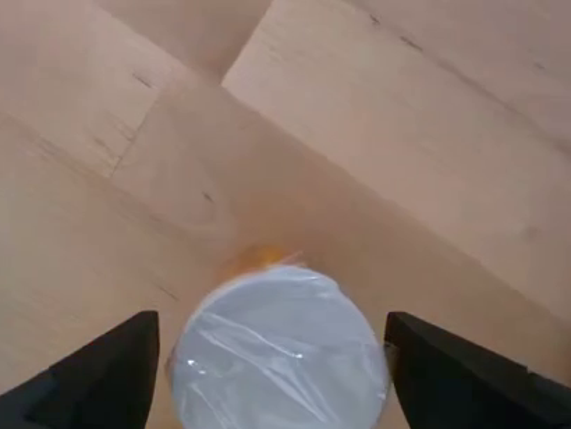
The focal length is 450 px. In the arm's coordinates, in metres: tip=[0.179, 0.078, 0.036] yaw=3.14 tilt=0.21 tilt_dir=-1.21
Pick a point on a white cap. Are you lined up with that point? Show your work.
White cap: at (277, 376)
Where the gripper would land: (280, 324)
Error right in the picture ≈ -0.001 m
Error up in the picture ≈ -0.006 m
Picture right, in the arm's axes = (cos(yaw), sin(yaw)) = (cos(3.14), sin(3.14)) = (-1.000, 0.002)
Picture up, in the arm's axes = (-sin(yaw), cos(yaw)) = (-0.002, -1.000)
Move = error right * picture right + error up * picture up = -0.001 * (-1.000, 0.002) + (-0.006) * (-0.002, -1.000) = (0.001, 0.006) m
Target = tip + move = (0.179, 0.078) + (0.001, 0.006) = (0.180, 0.084) m
Length of the move = sqrt(0.001^2 + 0.006^2) = 0.006 m
Lined up (within 0.02 m)? 0.006 < 0.02, so yes
